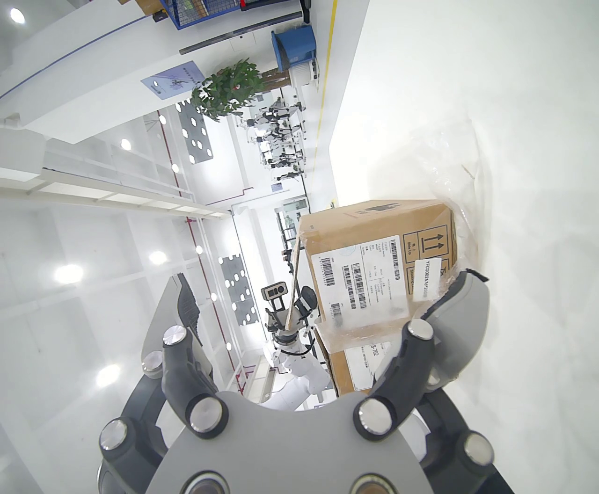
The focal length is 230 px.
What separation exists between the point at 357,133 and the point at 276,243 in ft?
19.238

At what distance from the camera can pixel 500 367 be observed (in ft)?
0.845

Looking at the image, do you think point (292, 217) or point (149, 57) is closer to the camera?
point (149, 57)

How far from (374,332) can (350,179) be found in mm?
524

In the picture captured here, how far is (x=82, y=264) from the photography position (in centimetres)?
373.1

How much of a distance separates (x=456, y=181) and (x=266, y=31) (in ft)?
10.459

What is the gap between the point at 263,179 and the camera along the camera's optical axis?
6.182 meters

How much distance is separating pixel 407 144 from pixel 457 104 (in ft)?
0.360

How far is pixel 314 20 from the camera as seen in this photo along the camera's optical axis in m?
2.242

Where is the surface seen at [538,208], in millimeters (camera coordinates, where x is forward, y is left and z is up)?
(166, -179, 29)

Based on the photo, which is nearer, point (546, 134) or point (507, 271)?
point (546, 134)

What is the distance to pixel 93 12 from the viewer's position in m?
2.188

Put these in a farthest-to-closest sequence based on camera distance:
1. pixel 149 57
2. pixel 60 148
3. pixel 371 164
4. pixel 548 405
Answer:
pixel 60 148
pixel 149 57
pixel 371 164
pixel 548 405

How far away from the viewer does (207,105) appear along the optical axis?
9.485ft

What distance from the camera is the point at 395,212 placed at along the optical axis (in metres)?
0.247

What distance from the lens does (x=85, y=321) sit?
3.575m

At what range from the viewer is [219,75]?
2705 mm

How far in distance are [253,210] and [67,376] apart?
15.604 ft

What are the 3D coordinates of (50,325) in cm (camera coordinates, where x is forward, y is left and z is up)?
(313.3, 367.0, -115.6)

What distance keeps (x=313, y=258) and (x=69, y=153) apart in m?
5.510

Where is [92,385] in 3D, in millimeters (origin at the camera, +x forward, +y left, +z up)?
(3419, 3286, -2184)

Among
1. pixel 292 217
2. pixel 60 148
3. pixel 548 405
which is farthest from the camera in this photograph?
pixel 292 217

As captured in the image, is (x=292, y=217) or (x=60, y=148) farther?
(x=292, y=217)
